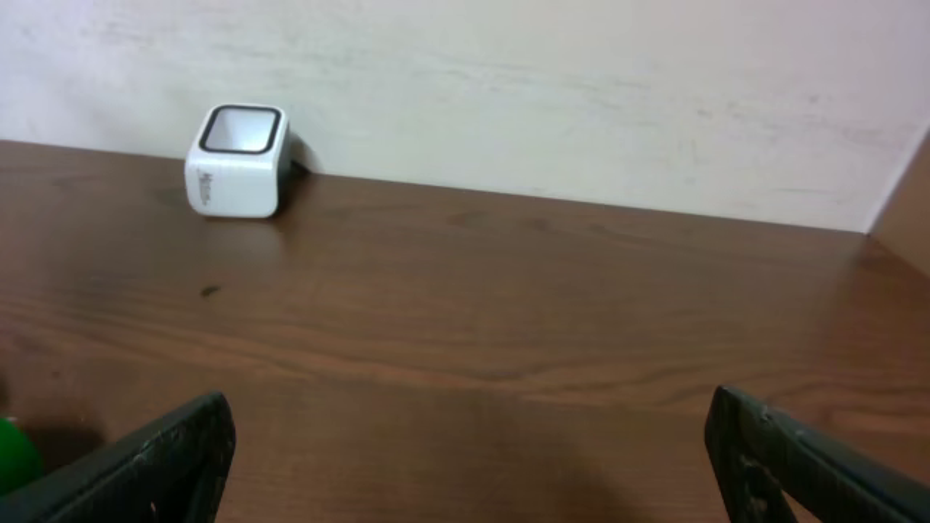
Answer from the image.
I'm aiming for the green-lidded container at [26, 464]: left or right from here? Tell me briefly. Confirmed: left.
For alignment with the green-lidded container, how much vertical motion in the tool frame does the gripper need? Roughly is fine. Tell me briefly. Target offset 4 inches down.
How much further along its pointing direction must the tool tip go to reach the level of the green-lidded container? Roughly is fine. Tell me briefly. 3 inches ahead.
